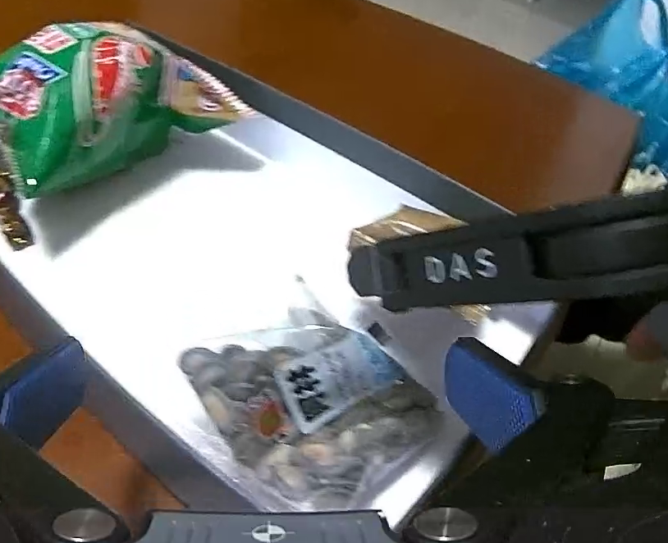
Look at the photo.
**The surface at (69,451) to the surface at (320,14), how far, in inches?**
About 18.5 in, straight-line.

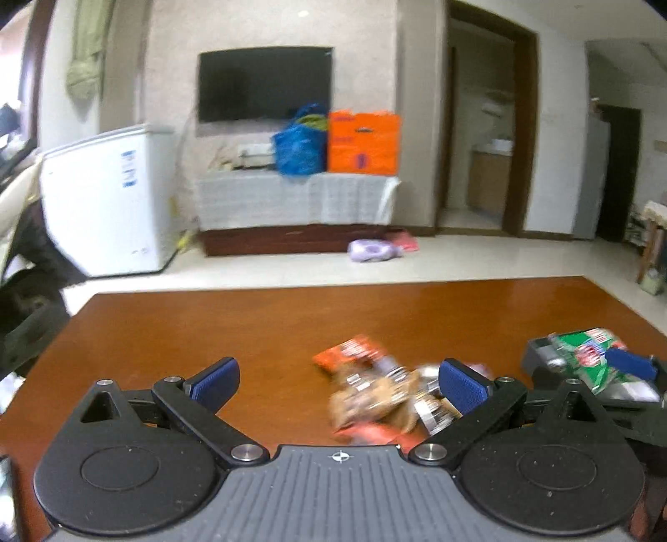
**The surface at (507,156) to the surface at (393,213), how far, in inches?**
About 67.9 in, straight-line.

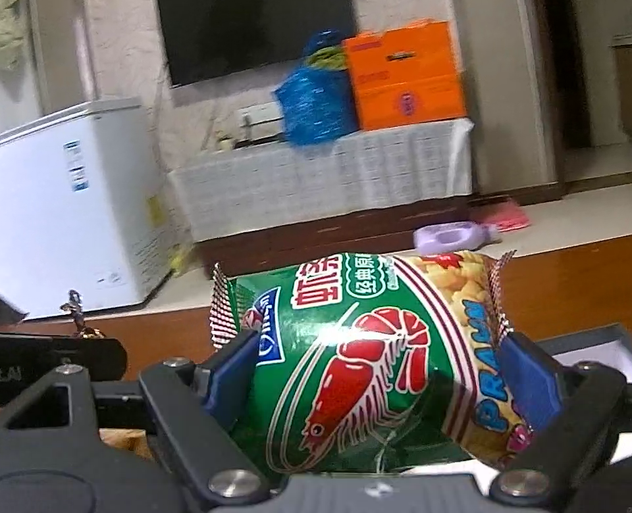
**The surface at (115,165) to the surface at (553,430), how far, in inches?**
About 85.8 in, straight-line.

